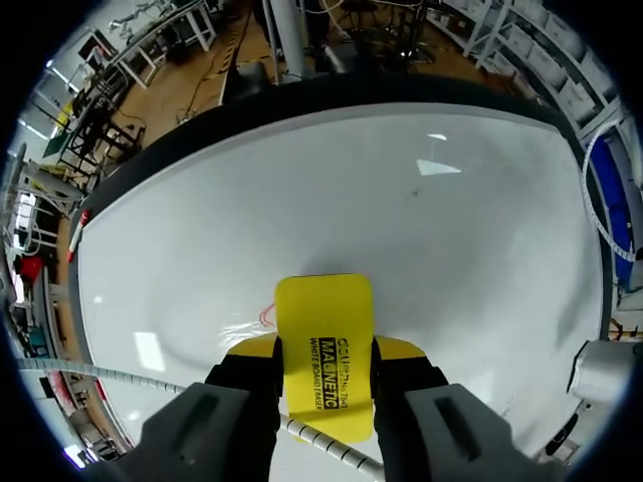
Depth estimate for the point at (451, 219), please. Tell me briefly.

Roughly 5.5 in from the viewpoint.

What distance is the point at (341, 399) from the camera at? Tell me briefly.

3.3 in or so.

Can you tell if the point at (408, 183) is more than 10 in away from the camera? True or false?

false

